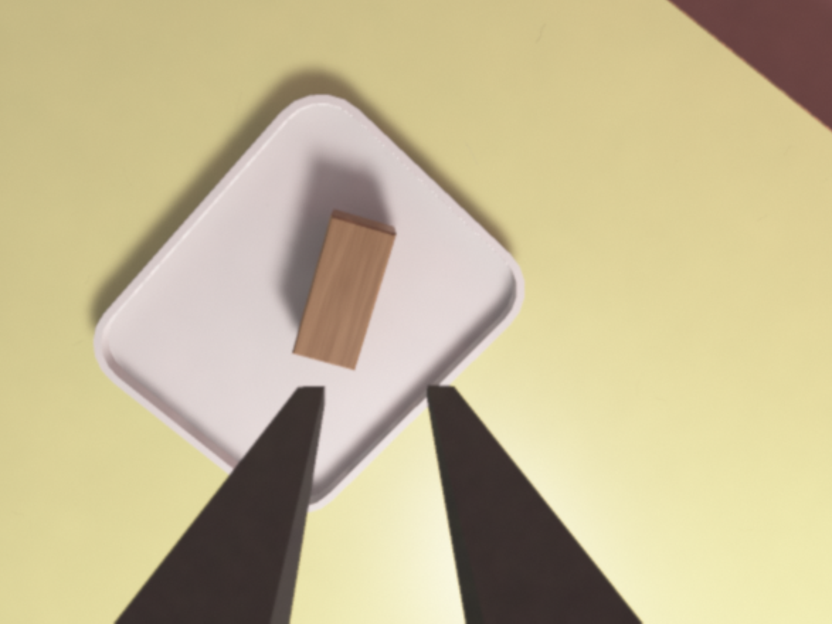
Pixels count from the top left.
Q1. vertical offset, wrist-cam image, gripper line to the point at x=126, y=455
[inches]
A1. 4.2in down

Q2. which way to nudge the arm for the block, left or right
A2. left

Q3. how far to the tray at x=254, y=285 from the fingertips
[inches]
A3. about 5.9in

